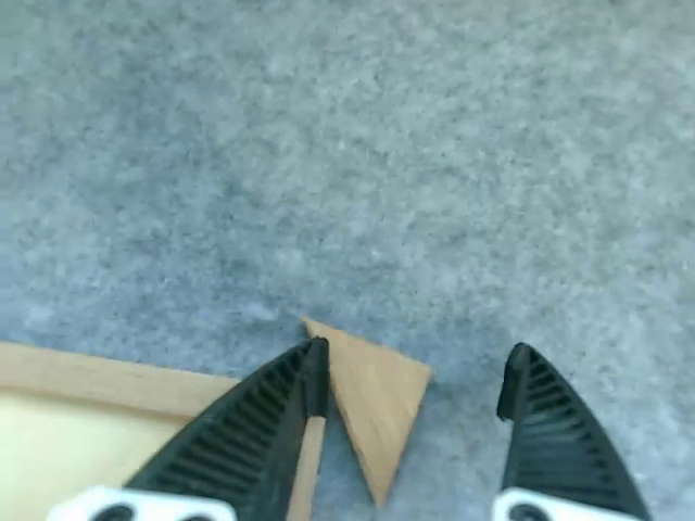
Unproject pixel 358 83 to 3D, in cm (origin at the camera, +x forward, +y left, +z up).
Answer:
(14.8, 0.0, 5.4)

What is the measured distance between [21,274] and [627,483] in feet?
0.487

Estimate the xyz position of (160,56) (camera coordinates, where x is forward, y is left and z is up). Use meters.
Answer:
(0.150, 0.061, 0.062)

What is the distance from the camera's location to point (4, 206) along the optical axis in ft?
0.452

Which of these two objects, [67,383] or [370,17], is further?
[370,17]

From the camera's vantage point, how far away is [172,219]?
0.448 feet

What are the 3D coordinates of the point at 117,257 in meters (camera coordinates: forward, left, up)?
(0.134, 0.066, 0.001)

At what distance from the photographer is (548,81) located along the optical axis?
5.85 inches

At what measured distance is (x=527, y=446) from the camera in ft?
0.286

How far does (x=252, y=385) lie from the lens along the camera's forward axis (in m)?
0.100

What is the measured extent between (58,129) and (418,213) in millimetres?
108

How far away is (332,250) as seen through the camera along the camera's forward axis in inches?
5.29

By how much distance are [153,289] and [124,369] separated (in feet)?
0.074

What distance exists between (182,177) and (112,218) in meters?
0.022

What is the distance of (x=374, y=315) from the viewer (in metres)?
0.130

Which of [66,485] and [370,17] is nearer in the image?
[66,485]

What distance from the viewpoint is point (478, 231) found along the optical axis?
5.35 inches

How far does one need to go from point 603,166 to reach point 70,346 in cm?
15.4

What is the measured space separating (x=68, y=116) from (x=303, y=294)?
0.089 metres

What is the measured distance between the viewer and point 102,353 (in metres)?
0.127

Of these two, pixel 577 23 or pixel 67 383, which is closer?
pixel 67 383
